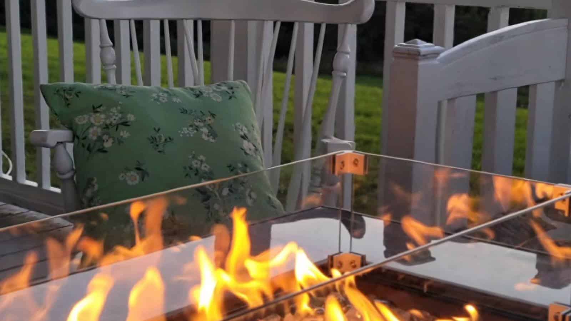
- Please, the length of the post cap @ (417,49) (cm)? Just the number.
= 10.1
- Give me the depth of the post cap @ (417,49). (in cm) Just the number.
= 241.8
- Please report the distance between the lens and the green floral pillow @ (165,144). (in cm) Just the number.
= 268.1
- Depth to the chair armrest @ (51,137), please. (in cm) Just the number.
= 268.5
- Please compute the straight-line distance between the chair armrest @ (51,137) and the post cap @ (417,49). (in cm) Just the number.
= 81.8
